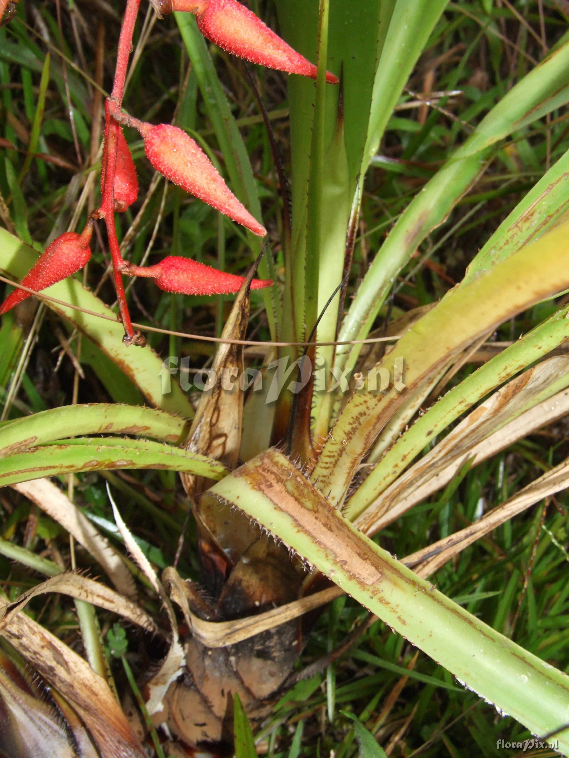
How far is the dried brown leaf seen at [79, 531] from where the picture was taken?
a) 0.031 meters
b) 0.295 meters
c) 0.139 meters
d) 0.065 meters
b
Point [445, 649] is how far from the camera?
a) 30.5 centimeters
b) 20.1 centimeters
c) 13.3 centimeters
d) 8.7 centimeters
b
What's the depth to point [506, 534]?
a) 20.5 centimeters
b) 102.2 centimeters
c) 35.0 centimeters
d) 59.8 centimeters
c
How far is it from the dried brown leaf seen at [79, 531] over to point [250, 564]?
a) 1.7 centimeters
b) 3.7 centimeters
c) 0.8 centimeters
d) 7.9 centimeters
d
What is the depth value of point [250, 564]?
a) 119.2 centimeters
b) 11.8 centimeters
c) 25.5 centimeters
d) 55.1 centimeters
c
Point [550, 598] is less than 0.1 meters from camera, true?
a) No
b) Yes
a
